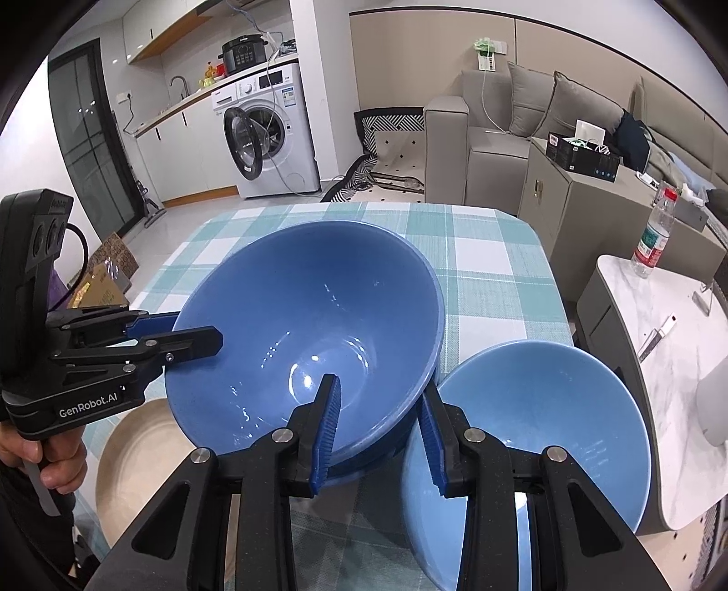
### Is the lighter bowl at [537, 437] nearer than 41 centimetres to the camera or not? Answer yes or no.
Yes

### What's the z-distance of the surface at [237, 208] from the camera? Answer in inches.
63.9 inches

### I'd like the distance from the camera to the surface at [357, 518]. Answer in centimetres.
17.4 centimetres

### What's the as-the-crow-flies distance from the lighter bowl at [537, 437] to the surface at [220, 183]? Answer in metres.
2.314 metres

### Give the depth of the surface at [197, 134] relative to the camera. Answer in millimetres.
1373 millimetres

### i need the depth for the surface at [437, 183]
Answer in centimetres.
115.7 centimetres

